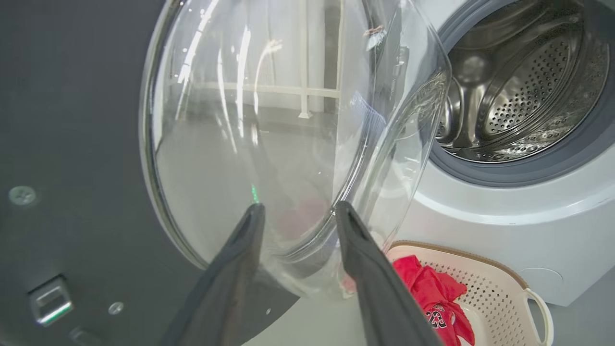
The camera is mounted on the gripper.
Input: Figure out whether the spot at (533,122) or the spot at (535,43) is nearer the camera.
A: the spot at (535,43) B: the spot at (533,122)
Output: A
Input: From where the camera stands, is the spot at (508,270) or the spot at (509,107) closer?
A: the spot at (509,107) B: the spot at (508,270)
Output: B
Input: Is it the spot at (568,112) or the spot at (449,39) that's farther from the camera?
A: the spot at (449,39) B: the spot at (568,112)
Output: B
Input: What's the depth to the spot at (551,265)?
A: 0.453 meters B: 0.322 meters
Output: A
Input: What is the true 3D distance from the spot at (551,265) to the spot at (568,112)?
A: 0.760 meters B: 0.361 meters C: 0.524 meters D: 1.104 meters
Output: B
